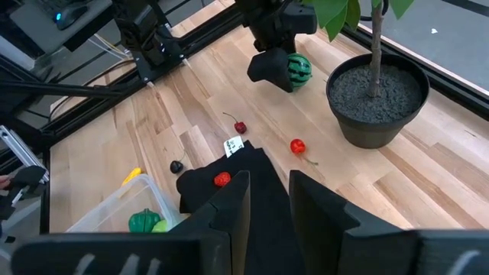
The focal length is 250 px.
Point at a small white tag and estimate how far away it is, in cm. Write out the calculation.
Pixel: (233, 144)
Opposite edges: (224, 150), (242, 141)
Size in the image = √((242 - 224)² + (150 - 141)²) = 20 px
Physical size ≈ 3.7 cm
Distance from the camera = focal length × physical size / size in the image = 250 × 3.7 / 20 = 46.2 cm
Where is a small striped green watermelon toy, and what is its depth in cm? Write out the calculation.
Pixel: (299, 64)
Opposite edges: (299, 54), (299, 86)
Size in the image = 86 - 54 = 32 px
Physical size ≈ 5.7 cm
Distance from the camera = focal length × physical size / size in the image = 250 × 5.7 / 32 = 44.5 cm
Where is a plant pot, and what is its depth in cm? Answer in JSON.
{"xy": [369, 136], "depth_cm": 33.6}
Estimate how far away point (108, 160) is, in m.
0.544
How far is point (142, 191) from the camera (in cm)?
40.2
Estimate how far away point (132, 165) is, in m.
0.513
